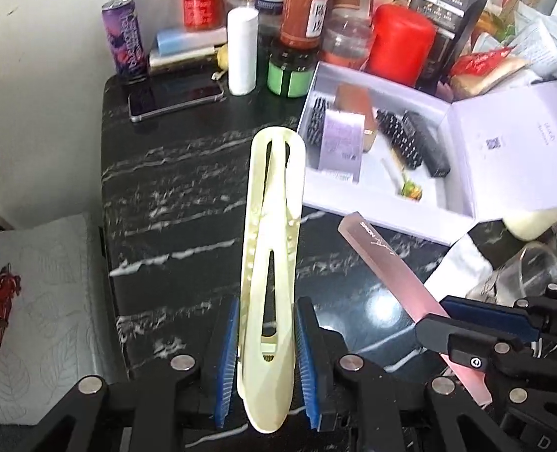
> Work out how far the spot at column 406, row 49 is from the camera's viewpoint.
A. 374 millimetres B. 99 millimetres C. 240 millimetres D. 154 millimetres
A. 374 millimetres
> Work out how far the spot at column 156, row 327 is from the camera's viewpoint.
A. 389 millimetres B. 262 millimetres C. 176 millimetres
B. 262 millimetres
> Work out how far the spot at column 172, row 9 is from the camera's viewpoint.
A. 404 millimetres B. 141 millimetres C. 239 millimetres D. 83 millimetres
A. 404 millimetres
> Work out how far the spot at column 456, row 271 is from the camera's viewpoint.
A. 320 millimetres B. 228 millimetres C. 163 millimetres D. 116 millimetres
A. 320 millimetres
